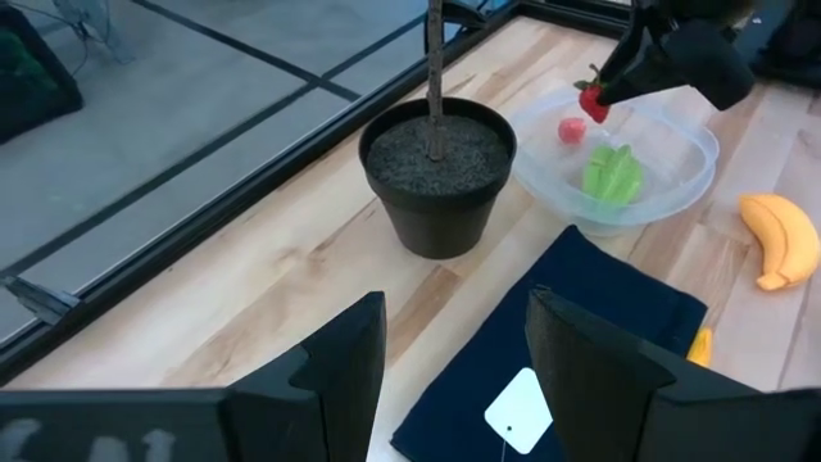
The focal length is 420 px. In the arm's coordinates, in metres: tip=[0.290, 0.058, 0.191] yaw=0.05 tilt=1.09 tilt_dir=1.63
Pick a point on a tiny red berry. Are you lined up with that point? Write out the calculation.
Tiny red berry: pixel (571, 128)
Spot straight below the gripper: below the picture
Offset right in the picture ≈ 0.152 m
Offset up in the picture ≈ 0.320 m
Picture right, in the arm's axes = (cos(yaw), sin(yaw)) = (cos(0.05), sin(0.05)) = (0.999, 0.050)
Picture up, in the arm's axes = (-sin(yaw), cos(yaw)) = (-0.050, 0.999)
Move = offset right × picture right + offset up × picture up = 0.152 × (0.999, 0.050) + 0.320 × (-0.050, 0.999) = (0.136, 0.327) m
New position = tip + move = (0.290, 0.058) + (0.136, 0.327) = (0.426, 0.385) m
Length of the move = √(0.136² + 0.327²) = 0.354 m
Lined up (within 0.02 m)? 0.354 ≥ 0.02, so no
